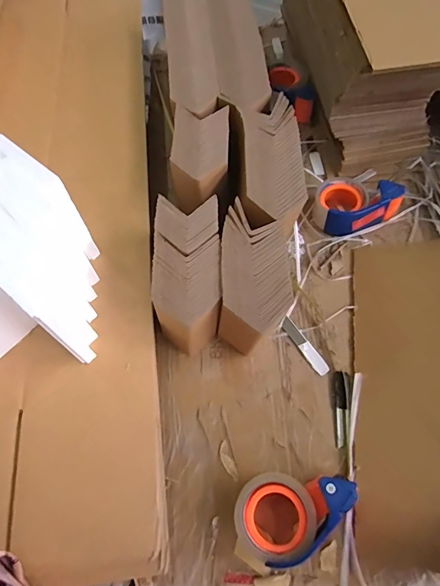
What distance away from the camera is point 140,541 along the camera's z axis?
45.4cm

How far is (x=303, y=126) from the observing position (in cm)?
83.1

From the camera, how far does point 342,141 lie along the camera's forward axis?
0.733 meters

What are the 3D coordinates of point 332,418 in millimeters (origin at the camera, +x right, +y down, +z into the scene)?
(161, 180, 576)

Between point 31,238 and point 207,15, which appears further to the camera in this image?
point 207,15

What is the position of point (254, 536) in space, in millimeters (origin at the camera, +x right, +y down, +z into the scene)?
(41, 291, 481)

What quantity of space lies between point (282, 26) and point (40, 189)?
821 mm

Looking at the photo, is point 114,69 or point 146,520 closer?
point 146,520

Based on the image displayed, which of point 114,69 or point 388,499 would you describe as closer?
point 388,499

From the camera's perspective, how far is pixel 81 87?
795 millimetres

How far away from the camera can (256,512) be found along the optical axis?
52.2 centimetres

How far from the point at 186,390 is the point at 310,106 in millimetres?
598

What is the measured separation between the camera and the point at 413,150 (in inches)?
29.43

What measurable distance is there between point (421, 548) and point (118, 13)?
3.680 feet

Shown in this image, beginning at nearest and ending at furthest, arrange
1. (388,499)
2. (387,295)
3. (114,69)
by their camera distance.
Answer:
(388,499), (387,295), (114,69)

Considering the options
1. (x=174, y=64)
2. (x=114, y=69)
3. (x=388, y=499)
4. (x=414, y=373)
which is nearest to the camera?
(x=388, y=499)

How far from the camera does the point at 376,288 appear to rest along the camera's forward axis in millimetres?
639

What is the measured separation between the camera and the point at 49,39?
2.827 ft

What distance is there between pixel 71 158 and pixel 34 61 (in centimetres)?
28.5

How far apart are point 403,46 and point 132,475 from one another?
25.66 inches

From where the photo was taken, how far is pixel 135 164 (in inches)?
27.42

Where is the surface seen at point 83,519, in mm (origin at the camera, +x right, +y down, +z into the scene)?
(-158, 260, 463)

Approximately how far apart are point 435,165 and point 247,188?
432 millimetres
